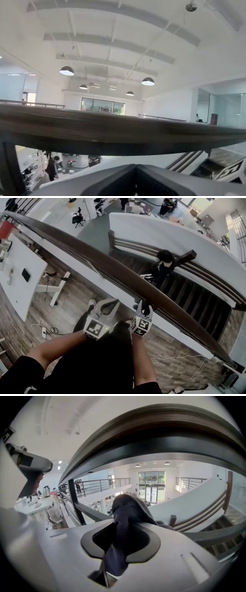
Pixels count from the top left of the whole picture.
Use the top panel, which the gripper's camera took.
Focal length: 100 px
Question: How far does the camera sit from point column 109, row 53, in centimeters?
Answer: 354.9 cm

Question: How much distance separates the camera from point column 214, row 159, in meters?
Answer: 1.329 m

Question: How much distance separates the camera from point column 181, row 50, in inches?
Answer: 107.7 in

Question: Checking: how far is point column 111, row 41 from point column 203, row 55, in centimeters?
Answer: 256.4 cm

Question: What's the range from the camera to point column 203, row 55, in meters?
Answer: 2.049 m

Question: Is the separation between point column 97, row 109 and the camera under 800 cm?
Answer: yes

